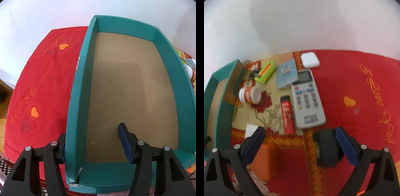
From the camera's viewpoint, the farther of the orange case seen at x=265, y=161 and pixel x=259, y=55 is pixel x=259, y=55.
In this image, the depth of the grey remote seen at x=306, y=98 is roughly 19cm.
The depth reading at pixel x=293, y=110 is 19cm.
